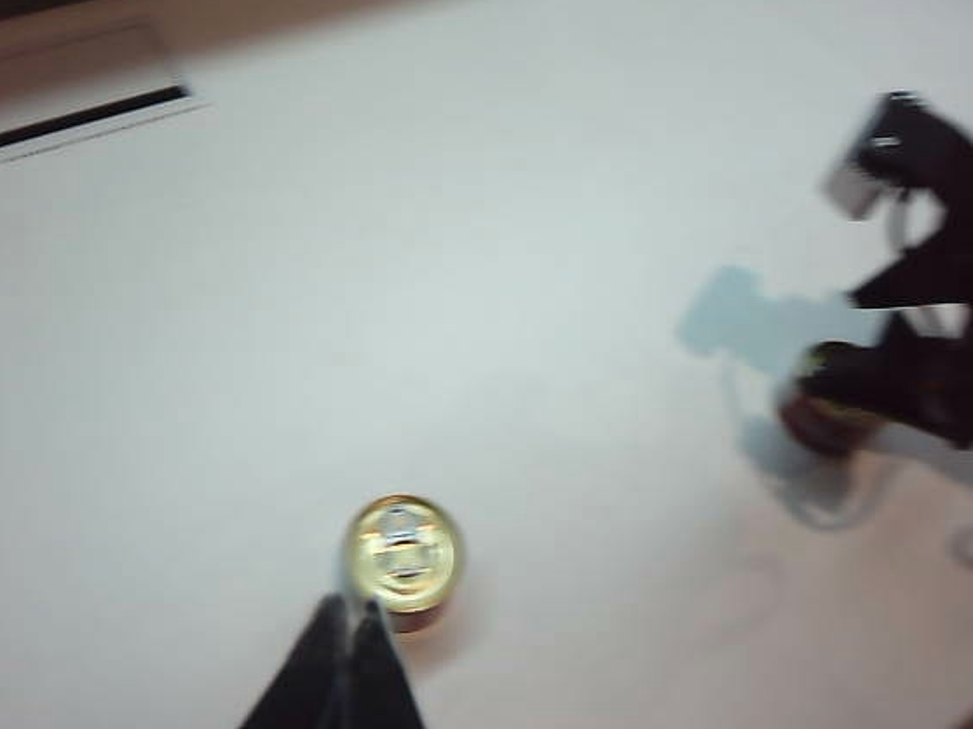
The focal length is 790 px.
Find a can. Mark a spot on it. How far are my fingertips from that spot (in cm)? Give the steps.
Where the fingertips would meet: at (352, 630), depth: about 9.5 cm
Can: at (405, 553), depth: about 32.7 cm
Forward = object depth - fingertip depth = 32.7 - 9.5 = 23.2 cm
Right of the fingertips: about -0.1 cm
Down from the fingertips: about 6.2 cm
Total distance = sqrt(forward^2 + right^2 + down^2) = sqrt(23.2^2 + (-0.1)^2 + 6.2^2) = 24.0 cm
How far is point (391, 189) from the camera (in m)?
0.548
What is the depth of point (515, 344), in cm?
48.0
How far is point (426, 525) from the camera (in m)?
0.335
